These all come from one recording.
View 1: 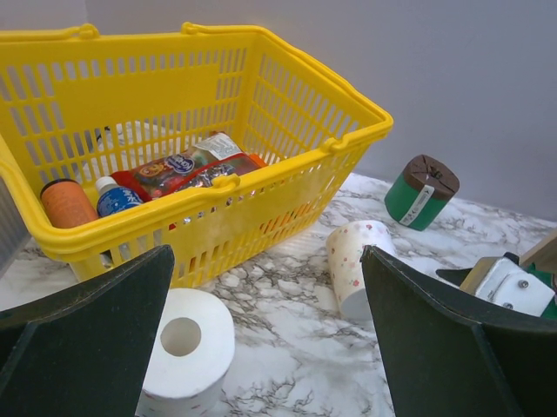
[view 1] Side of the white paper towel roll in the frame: left.
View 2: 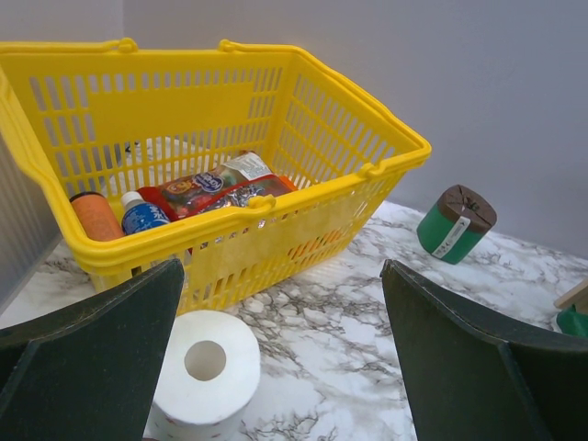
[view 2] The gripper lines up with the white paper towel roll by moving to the left.
